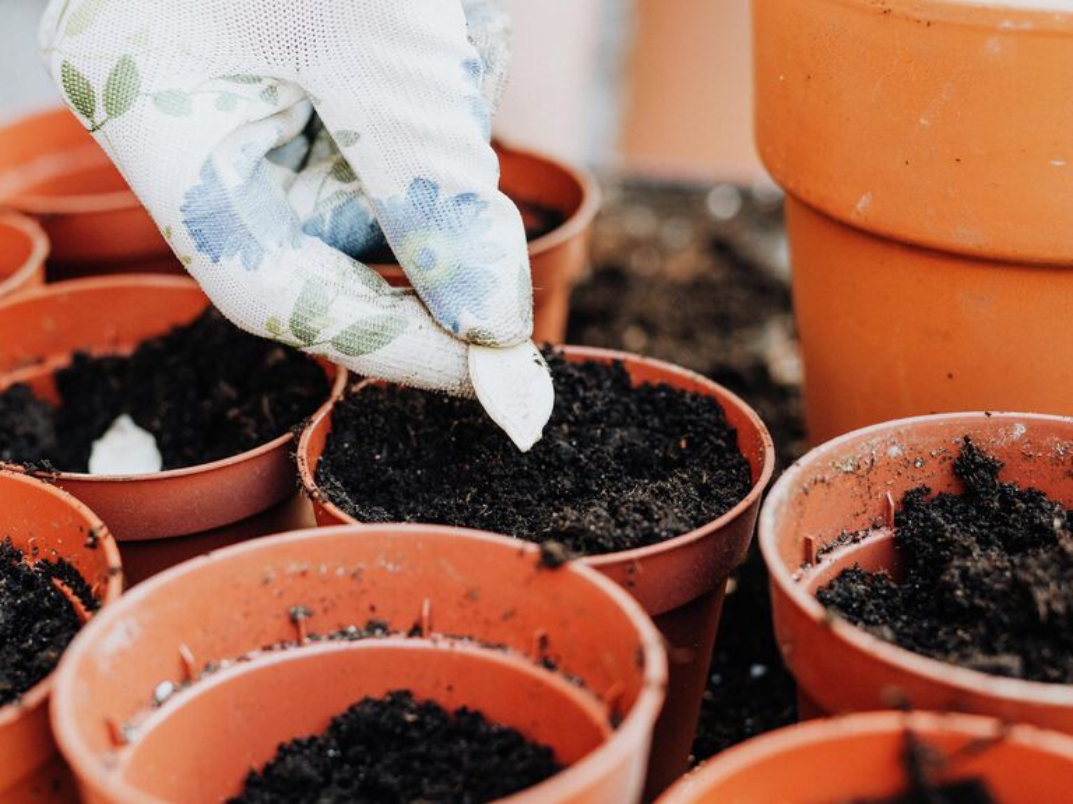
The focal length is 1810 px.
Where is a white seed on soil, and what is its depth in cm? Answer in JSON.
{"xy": [514, 389], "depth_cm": 30.3}
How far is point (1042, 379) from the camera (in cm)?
32.6
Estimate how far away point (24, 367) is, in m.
0.378
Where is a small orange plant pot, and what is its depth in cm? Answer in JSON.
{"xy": [650, 569], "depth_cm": 28.3}
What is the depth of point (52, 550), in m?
0.298
